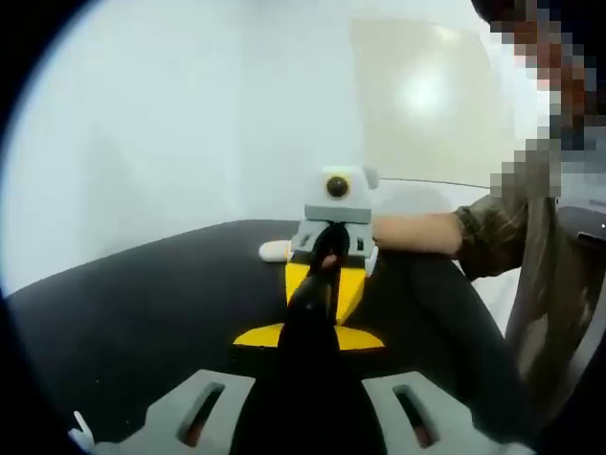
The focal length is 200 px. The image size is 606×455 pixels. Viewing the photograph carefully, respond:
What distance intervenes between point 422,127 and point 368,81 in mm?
241

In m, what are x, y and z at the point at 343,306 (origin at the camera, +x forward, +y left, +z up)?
(0.130, -0.028, -0.054)

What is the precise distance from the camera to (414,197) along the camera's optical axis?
0.57 m

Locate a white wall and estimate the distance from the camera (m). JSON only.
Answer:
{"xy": [168, 122], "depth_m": 0.463}

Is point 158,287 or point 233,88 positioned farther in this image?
point 233,88

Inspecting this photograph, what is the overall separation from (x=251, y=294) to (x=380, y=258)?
205 millimetres

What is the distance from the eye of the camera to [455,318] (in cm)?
12.8

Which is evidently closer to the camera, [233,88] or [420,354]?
[420,354]

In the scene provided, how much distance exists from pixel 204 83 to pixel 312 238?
73.2cm

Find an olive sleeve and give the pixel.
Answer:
[489, 225]

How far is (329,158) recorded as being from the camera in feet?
2.13

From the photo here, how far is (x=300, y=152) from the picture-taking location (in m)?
0.69

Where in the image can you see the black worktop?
(140, 313)

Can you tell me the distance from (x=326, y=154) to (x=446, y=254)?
0.50 meters

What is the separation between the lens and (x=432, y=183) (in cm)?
53.5

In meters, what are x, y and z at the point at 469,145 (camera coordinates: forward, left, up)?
(0.448, -0.536, 0.272)

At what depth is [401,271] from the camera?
0.24 m

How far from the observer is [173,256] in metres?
0.33

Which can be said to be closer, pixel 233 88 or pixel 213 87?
pixel 213 87

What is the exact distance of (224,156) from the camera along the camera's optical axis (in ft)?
2.27
